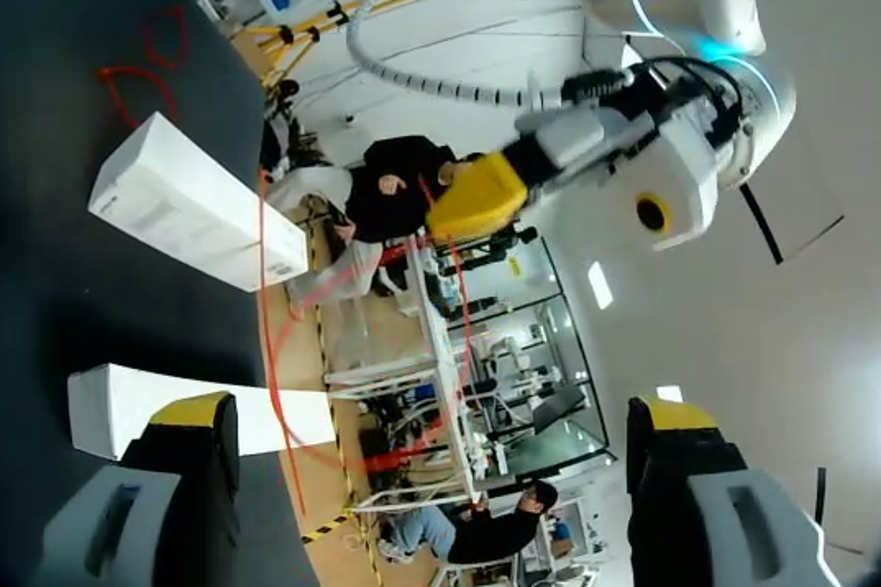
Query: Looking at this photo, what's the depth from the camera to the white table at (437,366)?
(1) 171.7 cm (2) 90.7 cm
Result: 1
